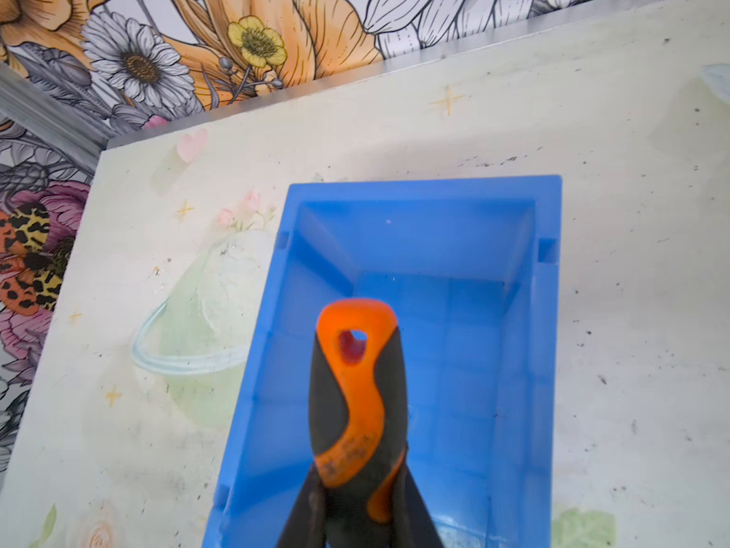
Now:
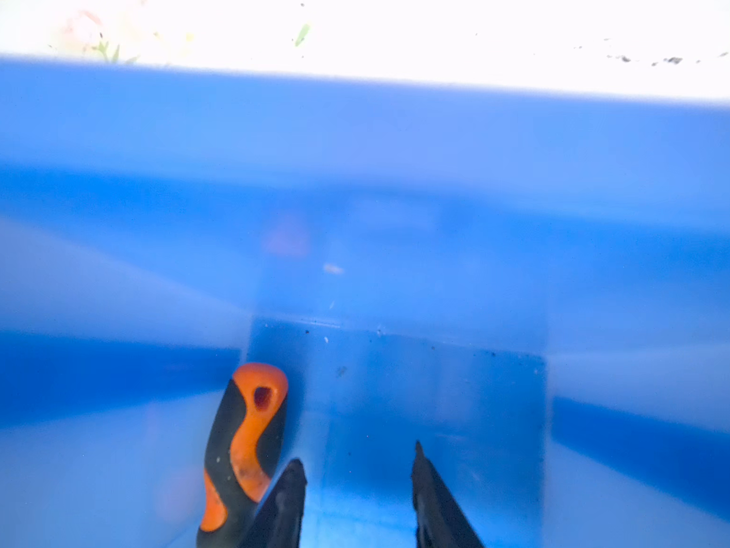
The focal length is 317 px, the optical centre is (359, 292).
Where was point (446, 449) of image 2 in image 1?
[419, 378]
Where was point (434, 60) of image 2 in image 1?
hidden
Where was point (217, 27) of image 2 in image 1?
[285, 198]
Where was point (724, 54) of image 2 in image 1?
[540, 146]
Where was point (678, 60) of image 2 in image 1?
[516, 155]
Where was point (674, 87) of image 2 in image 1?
[516, 170]
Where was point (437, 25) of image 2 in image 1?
[389, 169]
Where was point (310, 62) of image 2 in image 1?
hidden
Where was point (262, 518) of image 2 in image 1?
on the gripper
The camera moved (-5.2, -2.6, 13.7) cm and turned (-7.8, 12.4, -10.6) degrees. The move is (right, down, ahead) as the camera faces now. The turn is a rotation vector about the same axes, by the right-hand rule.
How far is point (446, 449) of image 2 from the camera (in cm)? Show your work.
In image 1: (419, 378)
Lens distortion: small, but non-square pixels can throw off triangulation
Depth ≈ 12.5 cm
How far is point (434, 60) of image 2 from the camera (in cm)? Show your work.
In image 1: hidden, so can't triangulate
Depth ≈ 16.0 cm
